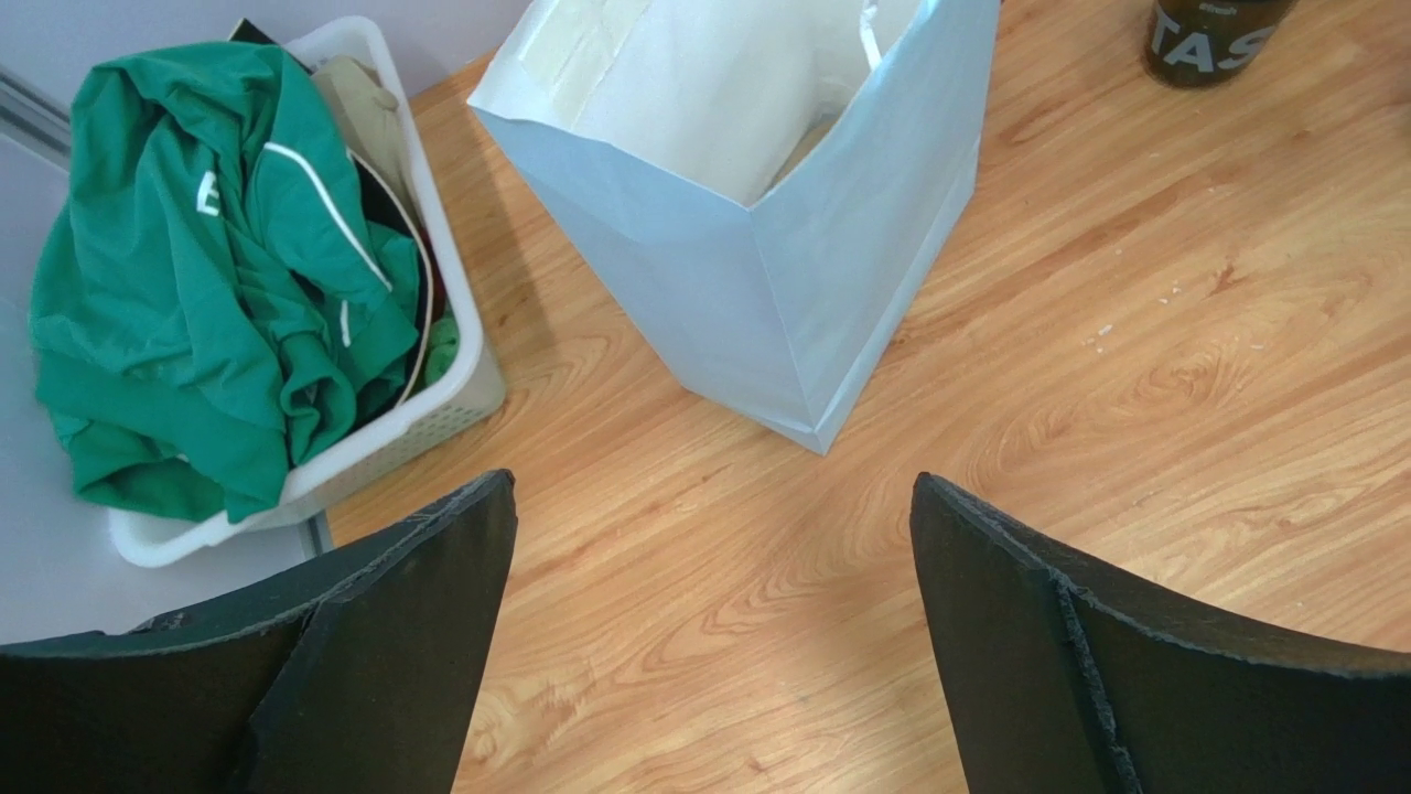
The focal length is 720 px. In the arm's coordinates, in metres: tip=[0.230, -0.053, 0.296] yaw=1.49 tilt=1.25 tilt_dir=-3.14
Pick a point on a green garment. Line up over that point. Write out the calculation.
Green garment: pixel (200, 282)
Going straight down, the gripper lands at: (843, 614)
Offset right in the picture ~ -0.310 m
Offset up in the picture ~ 0.157 m
Picture right, in the arm's axes = (cos(yaw), sin(yaw)) = (cos(1.49), sin(1.49)) = (0.081, 0.997)
Picture up, in the arm's axes = (-sin(yaw), cos(yaw)) = (-0.997, 0.081)
Move = offset right * picture right + offset up * picture up = -0.310 * (0.081, 0.997) + 0.157 * (-0.997, 0.081) = (-0.182, -0.296) m
Target = tip + move = (0.230, -0.053) + (-0.182, -0.296) = (0.048, -0.349) m
Length of the move = sqrt((-0.182)**2 + (-0.296)**2) = 0.347 m
Lined up already (within 0.02 m)? 0.347 >= 0.02, so no
